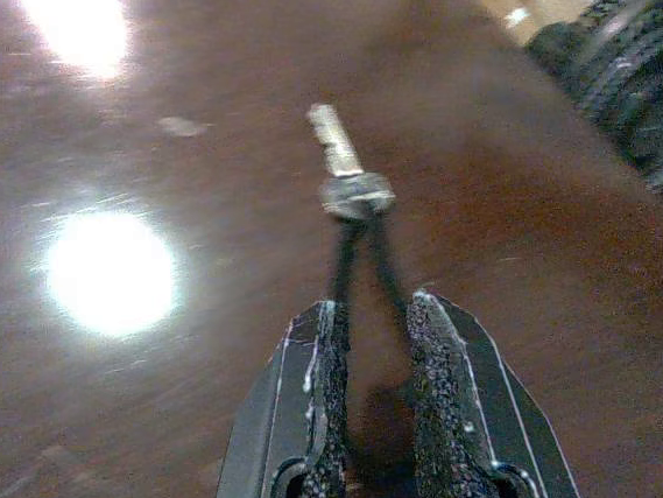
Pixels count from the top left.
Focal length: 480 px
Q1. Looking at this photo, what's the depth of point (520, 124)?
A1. 181 mm.

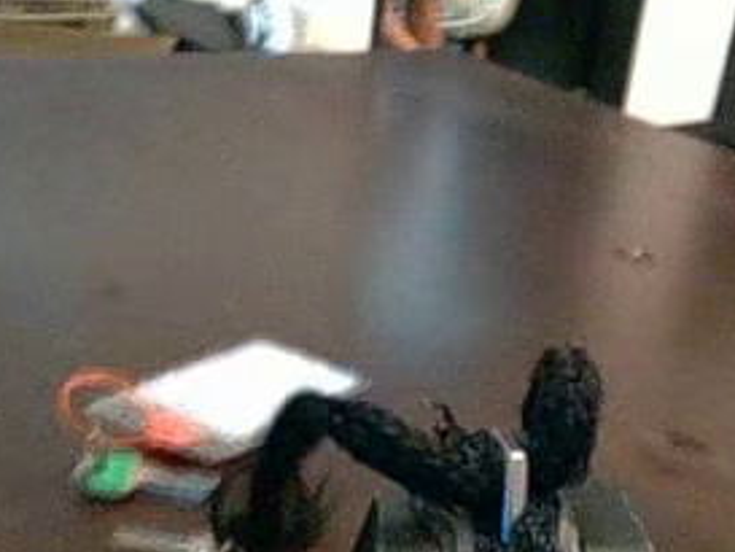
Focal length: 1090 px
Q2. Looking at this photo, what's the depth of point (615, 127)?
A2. 922 mm.

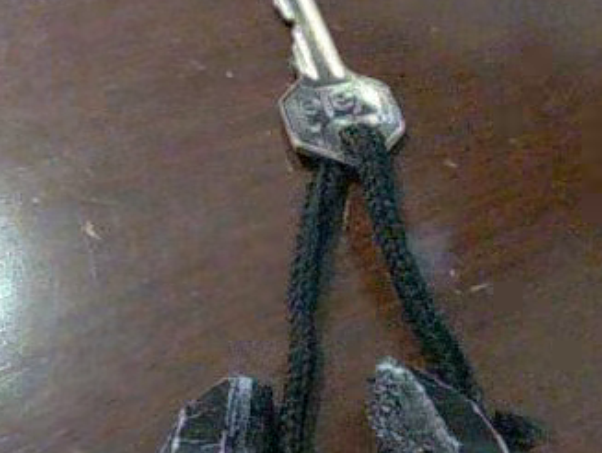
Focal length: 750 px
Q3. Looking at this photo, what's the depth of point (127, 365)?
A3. 116 mm.

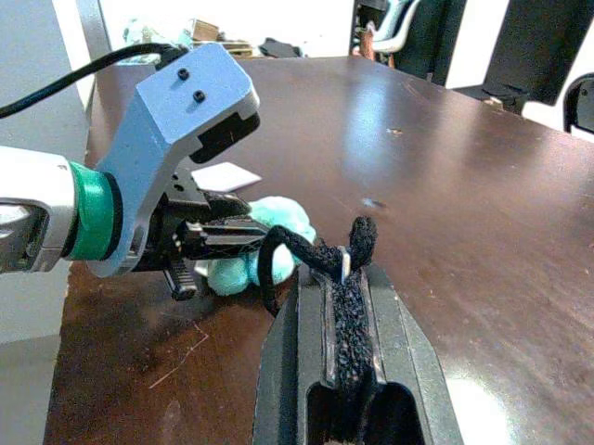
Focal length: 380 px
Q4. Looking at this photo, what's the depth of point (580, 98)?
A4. 913 mm.

